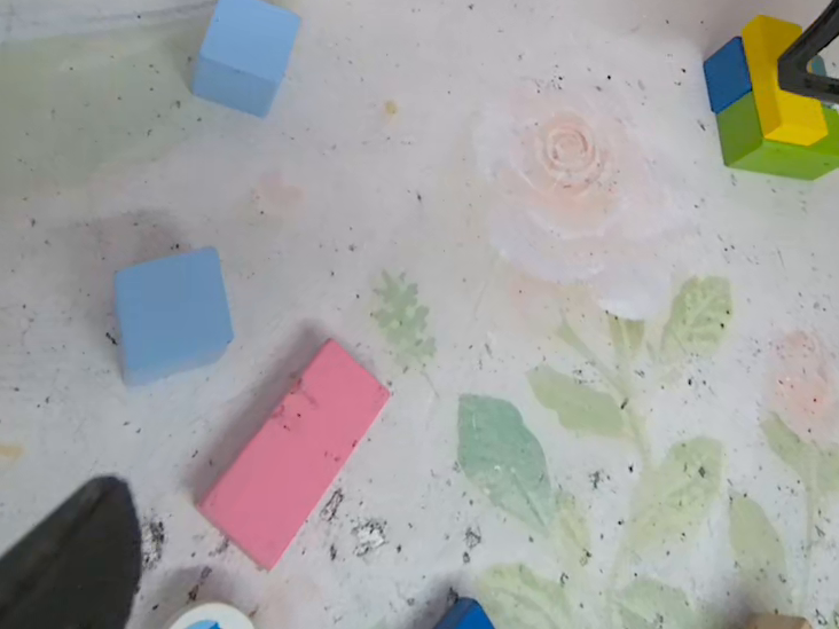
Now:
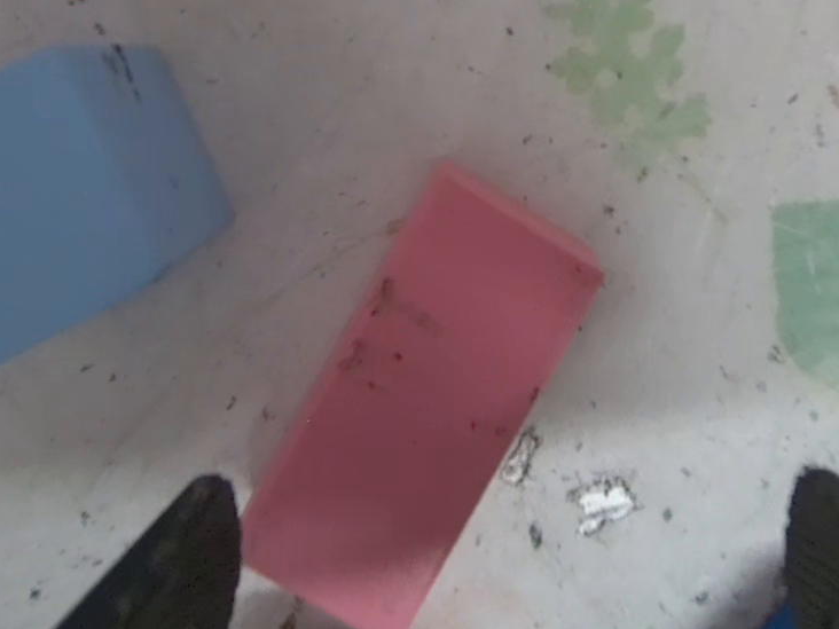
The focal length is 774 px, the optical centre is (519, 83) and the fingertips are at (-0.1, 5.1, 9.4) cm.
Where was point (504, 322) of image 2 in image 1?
[349, 417]
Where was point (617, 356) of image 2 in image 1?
[385, 457]
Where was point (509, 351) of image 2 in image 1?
[347, 422]
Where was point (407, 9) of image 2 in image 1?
[316, 278]
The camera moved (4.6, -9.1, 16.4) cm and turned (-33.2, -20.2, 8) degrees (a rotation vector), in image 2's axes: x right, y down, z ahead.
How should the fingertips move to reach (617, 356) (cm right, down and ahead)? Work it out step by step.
In image 1: (385, 457)
Lens distortion: small
Without the rotation = (385, 457) rotated by (33.2, 20.2, -8) degrees = (686, -25)
Parallax in y = -25 - 356 = -381 px
Pixels from centre = -25 - 83 = -108 px
Depth = (focal length * move down - pixels from centre * move ahead) / parallax = (774 * (-9.1) - (-108) * 16.4) / (-381) = (-7043.4 - (-1771.2)) / (-381) = -5272.2 / (-381) = 13.8 cm
Right of the camera ~ 1.8 cm
Down from the camera ~ 4.6 cm
Offset = (right, down, depth) - fingertips = (1.8, 4.6, 13.8) - (-0.1, 5.1, 9.4) = (1.9, -0.5, 4.4) cm
Between the fingers? no
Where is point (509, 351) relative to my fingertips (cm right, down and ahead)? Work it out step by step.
In image 1: (347, 422)
Lens distortion: small
Without the rotation = (347, 422) rotated by (33.2, 20.2, -8) degrees = (647, -51)
Parallax in y = -51 - 351 = -402 px
Pixels from centre = -51 - 83 = -134 px
Depth = (focal length * move down - pixels from centre * move ahead) / parallax = (774 * (-9.1) - (-134) * 16.4) / (-402) = (-7043.4 - (-2197.6)) / (-402) = -4845.8 / (-402) = 12.1 cm
Right of the camera ~ -0.1 cm
Down from the camera ~ 3.9 cm
Offset = (right, down, depth) - fingertips = (-0.1, 3.9, 12.1) - (-0.1, 5.1, 9.4) = (0.0, -1.2, 2.7) cm
Between the fingers? no
